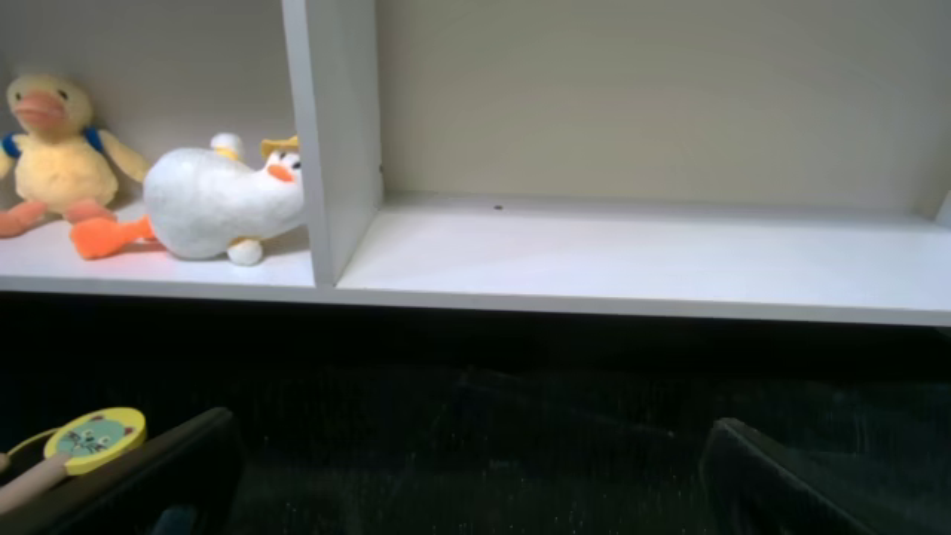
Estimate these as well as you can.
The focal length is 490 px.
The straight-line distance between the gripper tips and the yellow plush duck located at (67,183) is 44 centimetres.
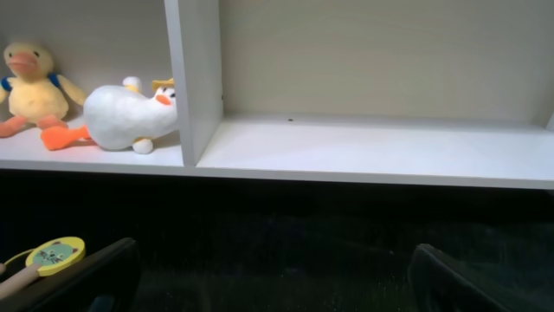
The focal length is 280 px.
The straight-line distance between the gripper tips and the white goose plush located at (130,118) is 29 centimetres.
